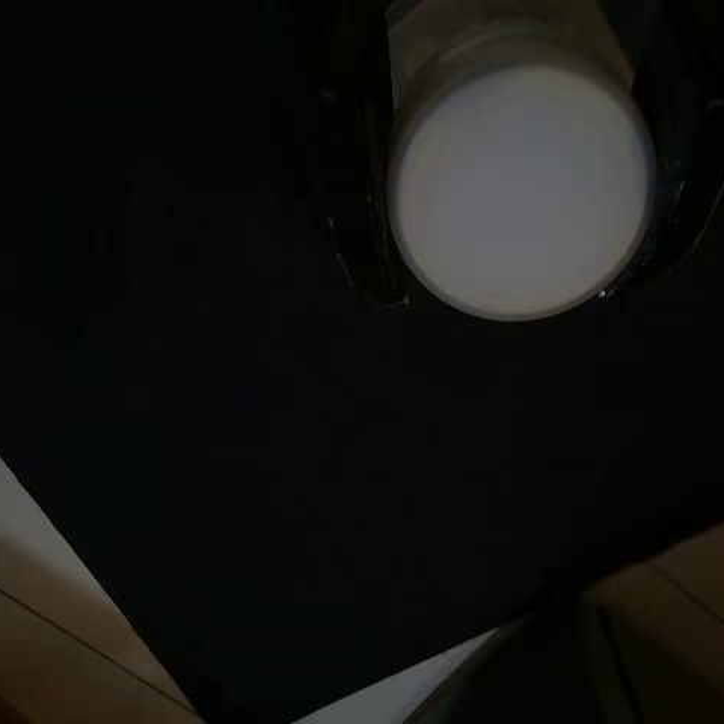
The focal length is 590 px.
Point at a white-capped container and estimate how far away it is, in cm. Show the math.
Location: (519, 187)
Endpoints: (389, 160), (655, 160)
Size in pixels = 655 - 389 = 266 px
True size: about 3.3 cm
Depth = focal length * true size / size in pixels = 590 * 3.3 / 266 = 7.3 cm
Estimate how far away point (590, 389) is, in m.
0.716
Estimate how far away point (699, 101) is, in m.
0.069
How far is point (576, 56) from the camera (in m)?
0.071
